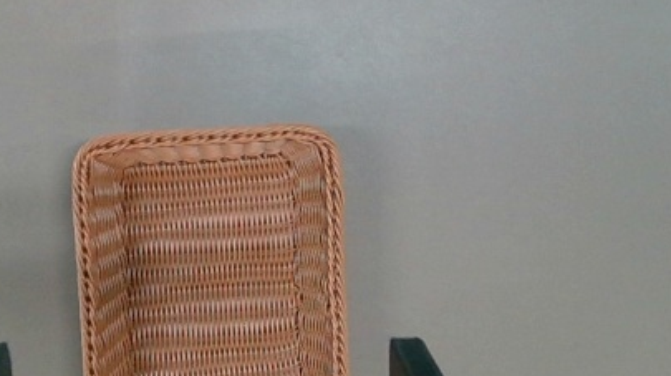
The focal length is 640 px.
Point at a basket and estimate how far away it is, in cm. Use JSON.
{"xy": [209, 232], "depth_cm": 64.6}
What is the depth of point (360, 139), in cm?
65.1
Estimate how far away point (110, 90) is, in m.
0.64
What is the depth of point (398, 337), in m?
0.66
